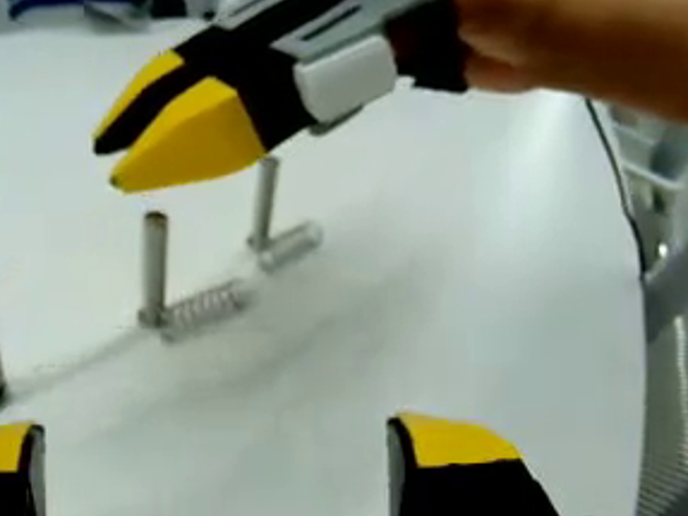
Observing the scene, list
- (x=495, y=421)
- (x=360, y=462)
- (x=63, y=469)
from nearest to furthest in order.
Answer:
1. (x=63, y=469)
2. (x=360, y=462)
3. (x=495, y=421)

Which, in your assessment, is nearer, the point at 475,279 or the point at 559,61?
the point at 559,61

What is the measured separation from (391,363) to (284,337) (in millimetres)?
55

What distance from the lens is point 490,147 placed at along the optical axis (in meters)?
0.618

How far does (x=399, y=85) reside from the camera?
85.3 centimetres

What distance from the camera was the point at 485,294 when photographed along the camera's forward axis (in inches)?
12.60

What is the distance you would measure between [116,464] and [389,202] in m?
0.300

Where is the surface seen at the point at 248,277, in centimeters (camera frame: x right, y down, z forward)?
(-5.4, 1.1, 28.5)

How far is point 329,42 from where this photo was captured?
149 mm

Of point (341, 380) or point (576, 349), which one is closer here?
point (341, 380)

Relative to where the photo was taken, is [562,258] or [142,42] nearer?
[562,258]

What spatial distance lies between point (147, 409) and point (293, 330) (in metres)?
0.088

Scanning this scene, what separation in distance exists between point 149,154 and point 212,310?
0.118 metres

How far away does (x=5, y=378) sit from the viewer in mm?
177

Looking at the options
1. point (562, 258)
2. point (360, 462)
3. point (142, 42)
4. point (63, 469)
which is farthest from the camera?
point (142, 42)

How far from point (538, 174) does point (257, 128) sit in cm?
48.2

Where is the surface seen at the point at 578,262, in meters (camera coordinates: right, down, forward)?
(0.192, 0.010, 0.383)

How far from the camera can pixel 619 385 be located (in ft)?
0.859

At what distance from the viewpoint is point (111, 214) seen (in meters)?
0.308

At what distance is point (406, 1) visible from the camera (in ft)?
0.502

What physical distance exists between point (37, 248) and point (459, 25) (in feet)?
0.830

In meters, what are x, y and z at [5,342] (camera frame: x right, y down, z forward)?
(-0.150, 0.044, 0.193)

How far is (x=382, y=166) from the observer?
480 millimetres
